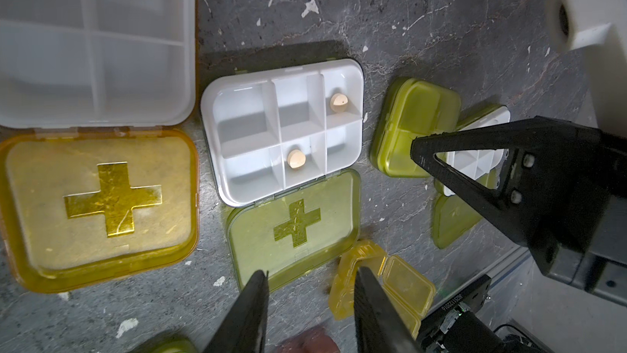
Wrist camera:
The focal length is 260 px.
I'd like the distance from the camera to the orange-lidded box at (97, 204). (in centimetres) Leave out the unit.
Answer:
12
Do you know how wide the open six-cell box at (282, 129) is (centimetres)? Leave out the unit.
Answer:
9
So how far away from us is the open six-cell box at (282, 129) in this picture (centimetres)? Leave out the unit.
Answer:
14
